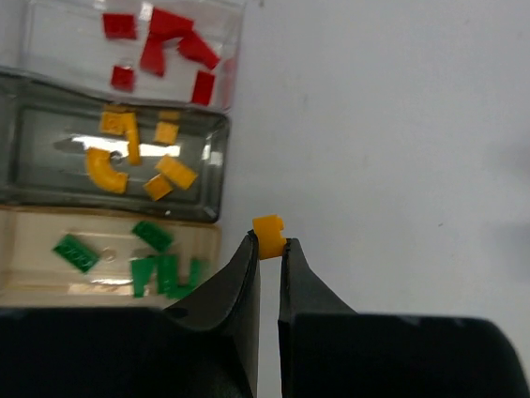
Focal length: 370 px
What is the maximum extent of the green brick at (x=69, y=249)? Report lengths in metres. A rough figure will do.
=> 0.03 m
What width must the gripper clear to close on the green brick at (x=69, y=249)? Report lengths in metres. A rough figure will do.
=> 0.02 m
check: width of the small red lego at (x=119, y=24) < 0.06 m?
A. Yes B. No
=> A
Is it the small red lego at (x=119, y=24) or the small orange-yellow lego at (x=267, y=252) that's farther from the camera?
A. the small red lego B. the small orange-yellow lego
=> A
